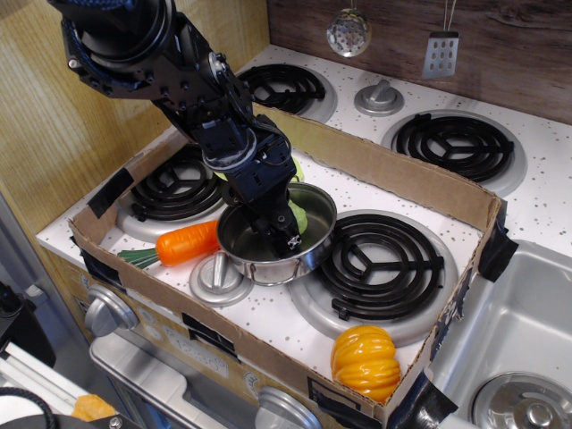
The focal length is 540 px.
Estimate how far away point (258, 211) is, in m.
0.388
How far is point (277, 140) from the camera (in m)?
0.371
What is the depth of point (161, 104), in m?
0.323
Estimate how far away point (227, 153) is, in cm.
35.9
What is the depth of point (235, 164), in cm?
35.7
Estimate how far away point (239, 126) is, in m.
0.354
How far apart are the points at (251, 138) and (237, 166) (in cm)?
2.3
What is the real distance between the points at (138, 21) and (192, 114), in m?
0.112
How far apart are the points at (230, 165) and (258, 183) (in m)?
0.034
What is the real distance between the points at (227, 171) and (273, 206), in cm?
4.6
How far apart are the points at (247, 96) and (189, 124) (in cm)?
4.3
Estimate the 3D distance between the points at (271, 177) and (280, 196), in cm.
1.5
